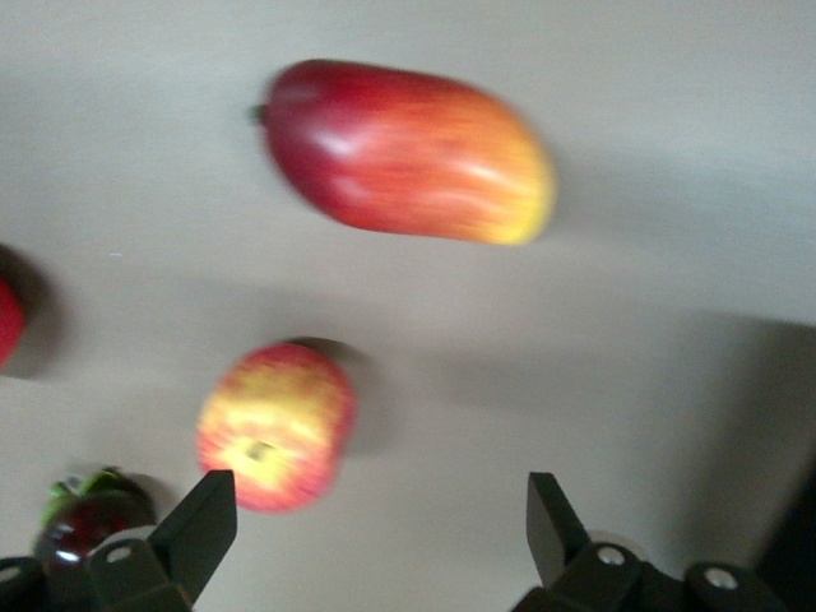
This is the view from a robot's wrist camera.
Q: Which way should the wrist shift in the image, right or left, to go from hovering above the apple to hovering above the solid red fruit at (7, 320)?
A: left
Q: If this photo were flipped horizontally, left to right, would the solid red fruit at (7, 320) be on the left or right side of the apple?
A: right
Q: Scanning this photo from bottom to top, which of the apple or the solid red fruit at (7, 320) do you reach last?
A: the solid red fruit
